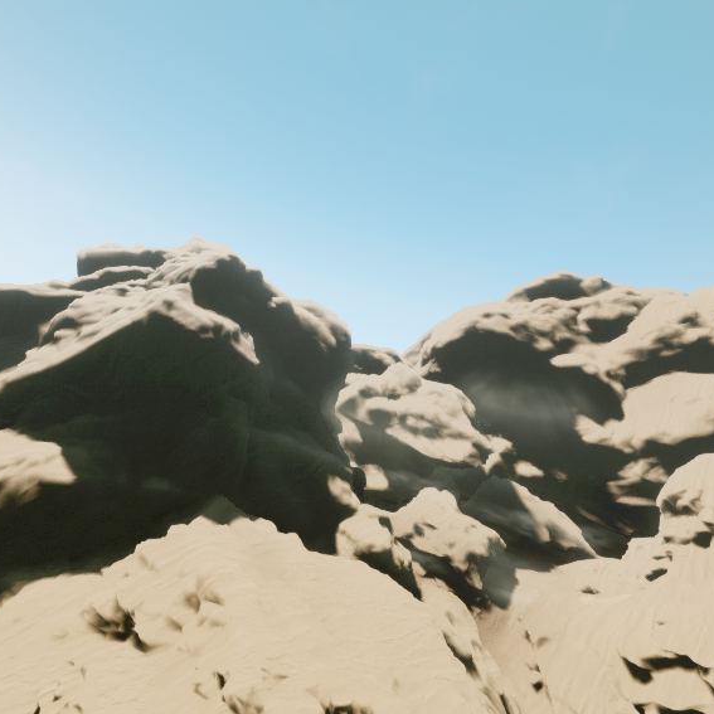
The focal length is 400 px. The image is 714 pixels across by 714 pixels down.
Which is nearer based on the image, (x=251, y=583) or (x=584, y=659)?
(x=251, y=583)

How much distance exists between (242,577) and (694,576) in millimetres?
53082

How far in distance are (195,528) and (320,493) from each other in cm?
2042

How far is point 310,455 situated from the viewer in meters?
52.0

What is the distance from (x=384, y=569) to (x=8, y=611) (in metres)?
31.3

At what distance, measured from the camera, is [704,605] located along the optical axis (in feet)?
130

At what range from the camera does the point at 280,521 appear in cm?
4362

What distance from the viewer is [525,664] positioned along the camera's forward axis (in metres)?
44.6

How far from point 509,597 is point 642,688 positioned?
21199mm

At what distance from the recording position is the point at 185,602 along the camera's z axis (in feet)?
76.8

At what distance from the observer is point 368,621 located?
28.9m

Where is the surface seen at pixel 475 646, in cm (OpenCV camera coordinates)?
(1153, 2843, 4017)

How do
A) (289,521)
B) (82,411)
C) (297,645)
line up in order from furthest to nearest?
(289,521) → (82,411) → (297,645)

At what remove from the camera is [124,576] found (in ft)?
83.7

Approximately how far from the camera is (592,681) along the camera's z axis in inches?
1514

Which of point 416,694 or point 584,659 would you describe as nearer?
point 416,694

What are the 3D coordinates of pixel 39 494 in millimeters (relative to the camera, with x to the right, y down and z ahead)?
(-23155, 10013, 28804)

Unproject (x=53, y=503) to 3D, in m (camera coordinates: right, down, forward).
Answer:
(-22.71, 10.93, 29.58)

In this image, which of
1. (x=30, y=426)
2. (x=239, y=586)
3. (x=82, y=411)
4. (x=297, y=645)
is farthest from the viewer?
(x=82, y=411)

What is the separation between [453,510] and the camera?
65.5 m

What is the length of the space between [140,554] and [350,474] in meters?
29.1

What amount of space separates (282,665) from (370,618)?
10.5 metres

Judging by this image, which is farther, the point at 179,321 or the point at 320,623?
the point at 179,321
